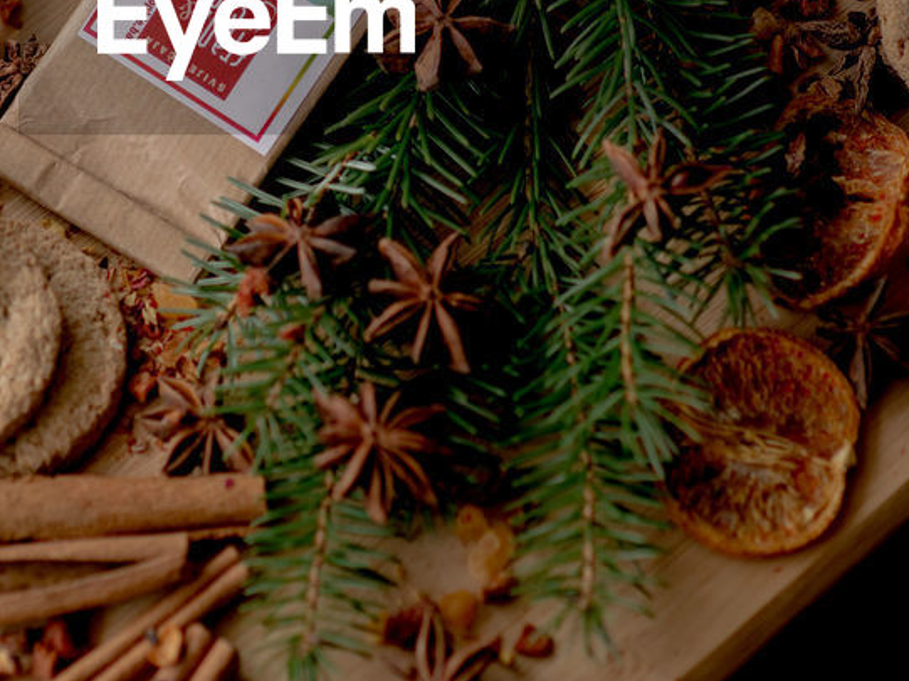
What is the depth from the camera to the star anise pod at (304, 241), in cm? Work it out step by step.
Edge pixels: (257, 213), (347, 261)
Physical span across the view ≈ 2.1 cm
Span in the image = sqrt((347 - 257)^2 + (261 - 213)^2) = 102 px
Focal length ≈ 2630 px
Distance from the camera = focal length * physical span / span in the image = 2630 * 2.1 / 102 = 54.1 cm
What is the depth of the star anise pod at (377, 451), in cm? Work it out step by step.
Edge pixels: (373, 383), (373, 518)
Physical span across the view ≈ 2.8 cm
Span in the image = 518 - 383 = 135 px
Distance from the camera = focal length * physical span / span in the image = 2630 * 2.8 / 135 = 54.5 cm
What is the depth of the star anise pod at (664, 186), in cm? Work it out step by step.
Edge pixels: (612, 172), (728, 172)
Physical span across the view ≈ 2.4 cm
Span in the image = 728 - 612 = 116 px
Distance from the camera = focal length * physical span / span in the image = 2630 * 2.4 / 116 = 54.4 cm
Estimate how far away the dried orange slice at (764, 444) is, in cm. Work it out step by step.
Edge pixels: (764, 329), (764, 558)
Physical span across the view ≈ 4.9 cm
Span in the image = 558 - 329 = 229 px
Distance from the camera = focal length * physical span / span in the image = 2630 * 4.9 / 229 = 56.3 cm
